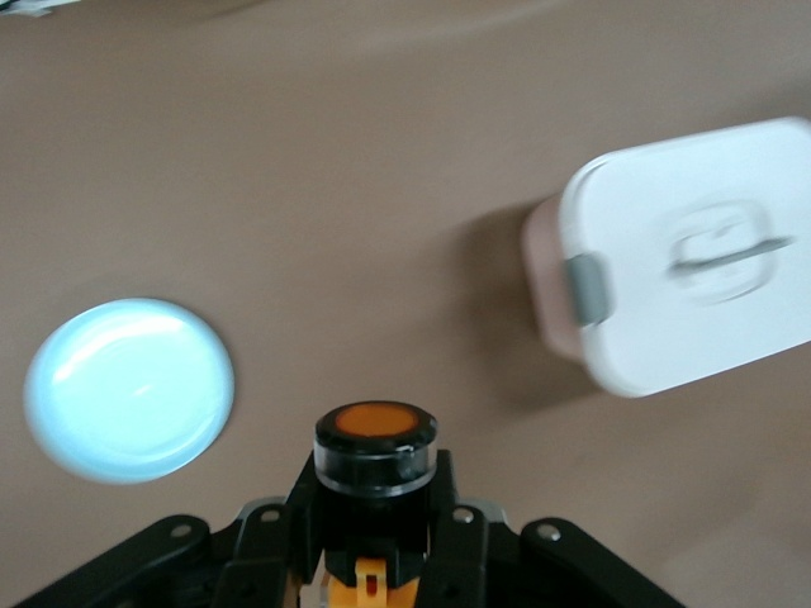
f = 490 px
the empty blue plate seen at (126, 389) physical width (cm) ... 21
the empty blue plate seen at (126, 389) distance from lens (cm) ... 51
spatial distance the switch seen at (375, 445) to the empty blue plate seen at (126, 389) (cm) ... 48
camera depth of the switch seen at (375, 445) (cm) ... 13
